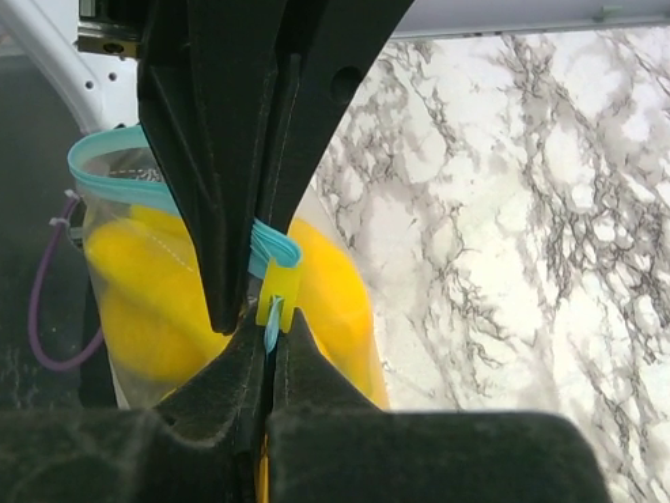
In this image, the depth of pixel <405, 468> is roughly 3.1 centimetres.
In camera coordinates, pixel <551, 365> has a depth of 48.8 centimetres.
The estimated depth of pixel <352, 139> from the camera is 59.9 centimetres.
